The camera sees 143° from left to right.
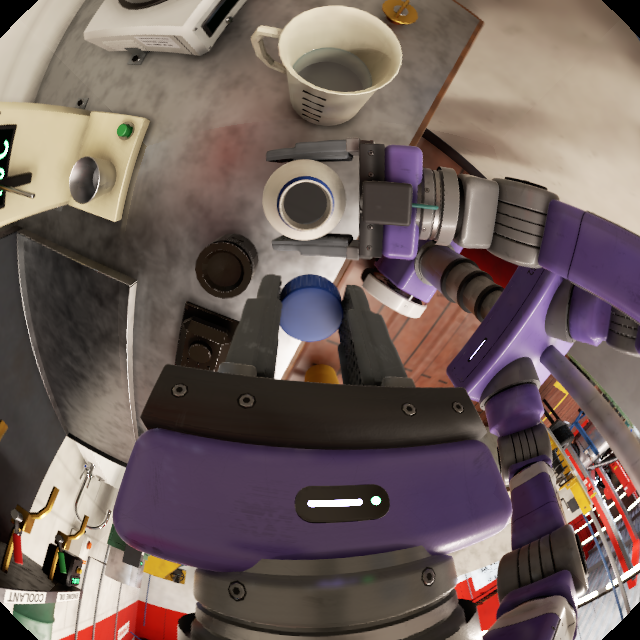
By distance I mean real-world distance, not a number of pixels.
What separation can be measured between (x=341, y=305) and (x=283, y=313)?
32 millimetres

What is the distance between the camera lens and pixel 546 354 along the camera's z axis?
42.0 cm

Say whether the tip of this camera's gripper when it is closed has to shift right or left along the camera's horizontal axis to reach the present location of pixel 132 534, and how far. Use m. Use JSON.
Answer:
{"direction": "left", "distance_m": 0.029}

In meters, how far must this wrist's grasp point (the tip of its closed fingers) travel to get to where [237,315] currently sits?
0.298

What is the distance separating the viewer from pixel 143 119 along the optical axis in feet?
0.740

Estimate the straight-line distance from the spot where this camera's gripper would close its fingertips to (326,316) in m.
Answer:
0.016

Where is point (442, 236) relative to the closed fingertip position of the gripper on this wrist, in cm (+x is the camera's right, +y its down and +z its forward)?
(10.3, -5.4, 2.7)

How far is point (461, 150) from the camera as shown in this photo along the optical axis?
88.2cm

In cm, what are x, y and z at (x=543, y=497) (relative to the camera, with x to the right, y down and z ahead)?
(29.4, 23.4, 18.6)

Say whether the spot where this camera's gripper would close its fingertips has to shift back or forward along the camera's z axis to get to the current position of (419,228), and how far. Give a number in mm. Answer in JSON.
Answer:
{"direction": "forward", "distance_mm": 33}

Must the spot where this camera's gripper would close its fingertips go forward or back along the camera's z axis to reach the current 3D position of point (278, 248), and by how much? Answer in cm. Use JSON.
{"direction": "forward", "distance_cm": 8.5}

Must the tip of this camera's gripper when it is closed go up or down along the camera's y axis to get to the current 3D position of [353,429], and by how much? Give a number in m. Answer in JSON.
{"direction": "down", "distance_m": 0.038}

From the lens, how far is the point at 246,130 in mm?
276

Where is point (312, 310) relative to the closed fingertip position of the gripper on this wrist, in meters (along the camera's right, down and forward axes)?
(0.001, 0.007, -0.012)

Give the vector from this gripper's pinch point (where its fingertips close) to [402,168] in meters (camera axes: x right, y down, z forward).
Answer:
(0.068, -0.103, 0.011)

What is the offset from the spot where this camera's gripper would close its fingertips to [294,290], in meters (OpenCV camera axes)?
(-0.008, -0.004, -0.019)

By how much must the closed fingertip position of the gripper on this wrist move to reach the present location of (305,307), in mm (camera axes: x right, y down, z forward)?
(-2, 5, -13)

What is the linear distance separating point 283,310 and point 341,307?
32 millimetres

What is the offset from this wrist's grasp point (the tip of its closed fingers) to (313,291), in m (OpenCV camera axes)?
(0.002, -0.003, -0.018)

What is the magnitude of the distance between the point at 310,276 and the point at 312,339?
3.7 centimetres
